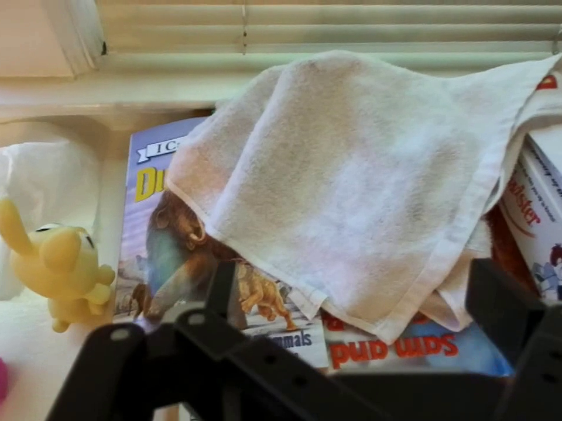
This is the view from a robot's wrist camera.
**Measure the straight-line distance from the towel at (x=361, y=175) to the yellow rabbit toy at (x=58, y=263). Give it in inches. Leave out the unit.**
8.2

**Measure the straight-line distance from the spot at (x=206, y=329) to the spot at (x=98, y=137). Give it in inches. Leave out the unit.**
14.6

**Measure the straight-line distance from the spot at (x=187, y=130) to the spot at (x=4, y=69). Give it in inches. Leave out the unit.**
6.6

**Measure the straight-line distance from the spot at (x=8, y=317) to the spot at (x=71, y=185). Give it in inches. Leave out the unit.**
4.8

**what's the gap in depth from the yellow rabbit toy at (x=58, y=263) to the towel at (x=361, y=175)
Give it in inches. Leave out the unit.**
2.4

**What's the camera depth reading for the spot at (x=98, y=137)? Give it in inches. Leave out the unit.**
16.8

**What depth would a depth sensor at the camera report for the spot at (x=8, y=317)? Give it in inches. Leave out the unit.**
13.5

